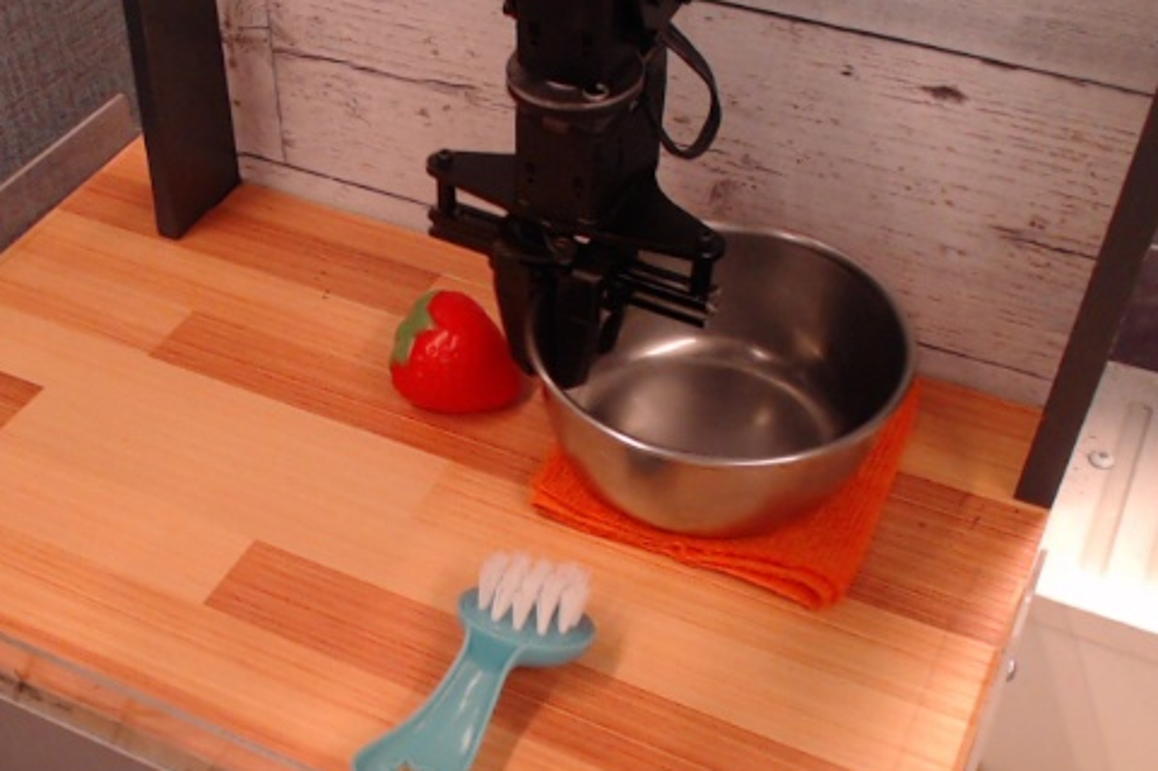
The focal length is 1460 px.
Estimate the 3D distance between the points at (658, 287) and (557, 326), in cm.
6.4
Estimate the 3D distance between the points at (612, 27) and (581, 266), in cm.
8.4
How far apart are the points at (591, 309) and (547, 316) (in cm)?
3.9
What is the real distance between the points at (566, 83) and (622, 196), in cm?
5.1
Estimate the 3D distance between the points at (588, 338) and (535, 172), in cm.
5.9
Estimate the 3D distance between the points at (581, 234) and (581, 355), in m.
0.046
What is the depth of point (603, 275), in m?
0.456
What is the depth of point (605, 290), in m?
0.457
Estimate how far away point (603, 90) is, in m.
0.414
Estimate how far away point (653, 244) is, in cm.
44.2
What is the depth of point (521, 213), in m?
0.458
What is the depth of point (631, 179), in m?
0.459
